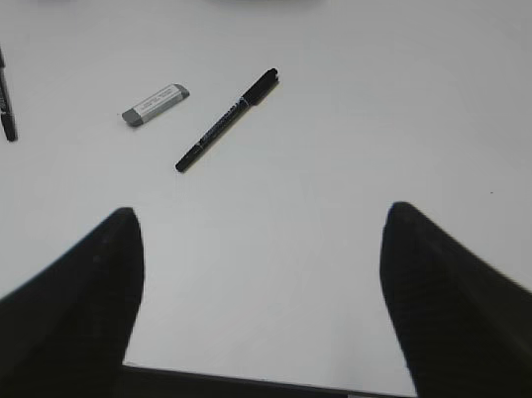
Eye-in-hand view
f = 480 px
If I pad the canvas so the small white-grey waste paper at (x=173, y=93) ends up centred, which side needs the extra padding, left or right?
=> left
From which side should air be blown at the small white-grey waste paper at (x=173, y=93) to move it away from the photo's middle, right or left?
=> right
